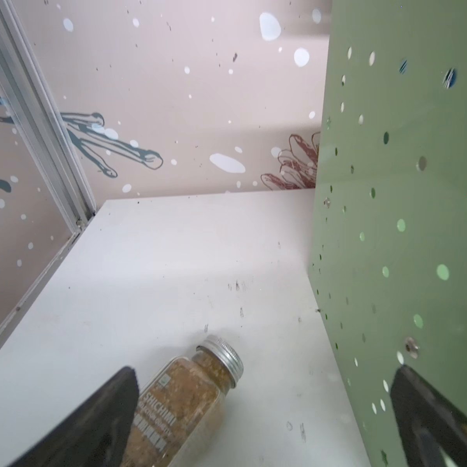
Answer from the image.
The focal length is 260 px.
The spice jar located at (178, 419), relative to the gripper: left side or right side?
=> left
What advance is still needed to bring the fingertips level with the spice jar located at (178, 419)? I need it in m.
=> 0.038m
